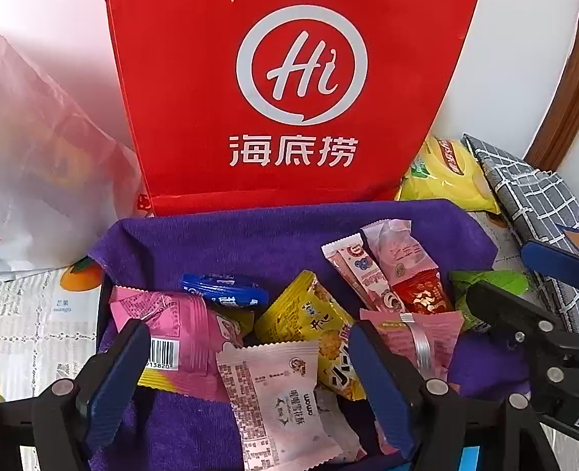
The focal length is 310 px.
farther object (point (196,55) | point (225,149)) = point (225,149)
depth of point (369,443) = 17.6 centimetres
point (180,26) camera range = 13.5 centimetres
point (424,16) camera range = 15.0 centimetres
depth of point (322,4) = 14.2 centimetres
depth reading for point (40,96) = 15.2 centimetres
